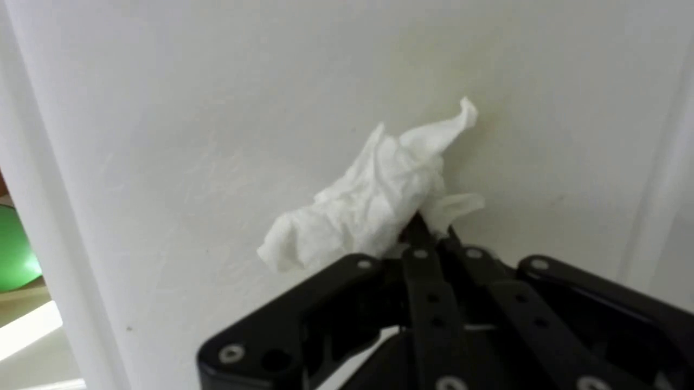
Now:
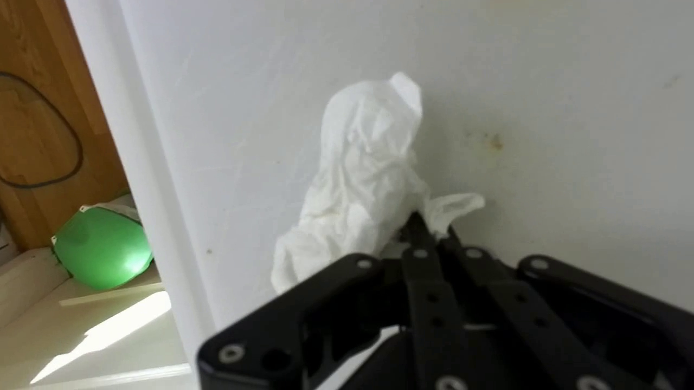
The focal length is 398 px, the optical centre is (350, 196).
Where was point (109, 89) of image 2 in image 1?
[30, 186]
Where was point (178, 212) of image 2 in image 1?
[108, 299]
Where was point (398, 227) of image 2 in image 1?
moved
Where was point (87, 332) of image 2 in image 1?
out of view
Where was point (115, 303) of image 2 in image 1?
[11, 307]
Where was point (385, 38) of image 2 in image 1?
[326, 154]
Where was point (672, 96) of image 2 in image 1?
[564, 211]
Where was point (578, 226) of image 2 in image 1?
hidden
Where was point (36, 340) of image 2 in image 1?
out of view
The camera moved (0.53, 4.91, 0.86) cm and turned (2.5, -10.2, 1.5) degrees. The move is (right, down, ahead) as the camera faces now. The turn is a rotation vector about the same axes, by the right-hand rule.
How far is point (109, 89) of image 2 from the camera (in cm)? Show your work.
Same point in image 1: (30, 186)
Lens distortion: small
Corrected for the turn = (30, 186) rotated by (-2.5, 10.2, -1.5) degrees = (133, 210)
Disparity in y = 210 − 89 = 121 px
Pixels from centre = 210 − 196 = 14 px
Depth = (focal length × move down − pixels from centre × move ahead) ÷ disparity = (398 × 4.91 − 14 × 0.86) ÷ 121 = (1954.18 − 12.04) ÷ 121 = 1942.14 ÷ 121 = 16.1 cm
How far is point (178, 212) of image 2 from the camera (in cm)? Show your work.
Same point in image 1: (108, 299)
Lens distortion: small
Corrected for the turn = (108, 299) rotated by (-2.5, 10.2, -1.5) degrees = (197, 313)
Disparity in y = 313 − 212 = 101 px
Pixels from centre = 313 − 196 = 117 px
Depth = (focal length × move down − pixels from centre × move ahead) ÷ disparity = (398 × 4.91 − 117 × 0.86) ÷ 101 = (1954.18 − 100.62) ÷ 101 = 1853.56 ÷ 101 = 18.4 cm
